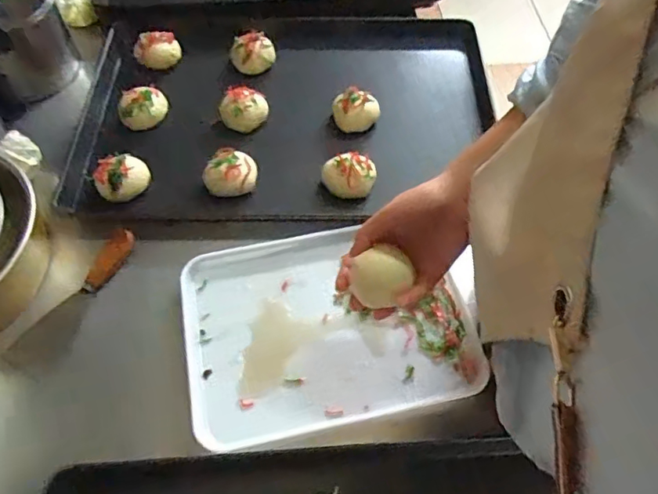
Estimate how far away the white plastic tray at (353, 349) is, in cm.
61.8
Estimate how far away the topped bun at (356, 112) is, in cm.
77.3
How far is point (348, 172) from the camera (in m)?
0.69
